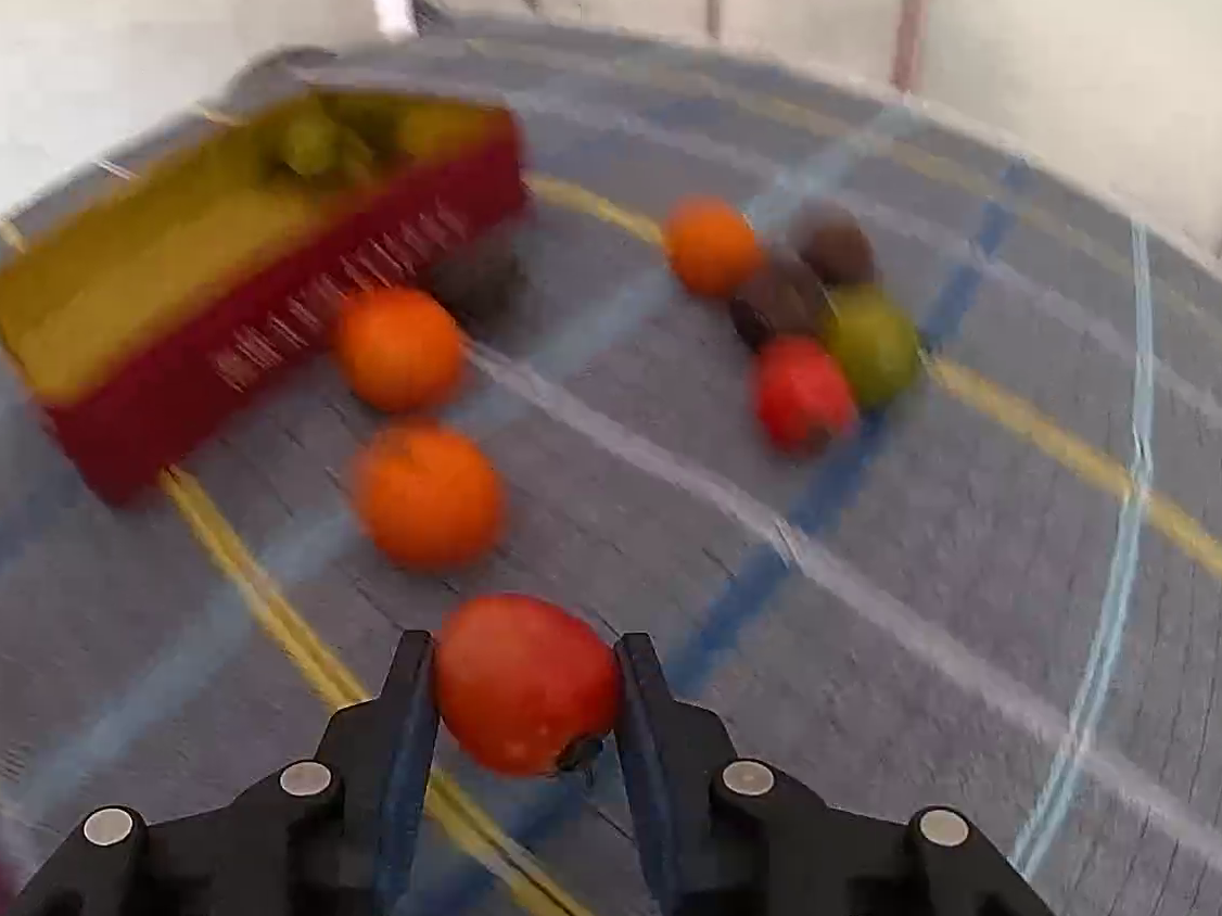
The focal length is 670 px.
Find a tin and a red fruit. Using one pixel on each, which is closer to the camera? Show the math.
Tin: pixel (269, 285), depth ≈ 21.5 cm
Red fruit: pixel (525, 683), depth ≈ 9.6 cm
Comparison: 9.6 < 21.5
Closer: red fruit
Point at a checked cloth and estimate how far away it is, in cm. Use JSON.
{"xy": [1016, 559], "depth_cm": 16.3}
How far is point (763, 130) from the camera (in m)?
0.369
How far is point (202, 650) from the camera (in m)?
0.169
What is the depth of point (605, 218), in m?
0.297
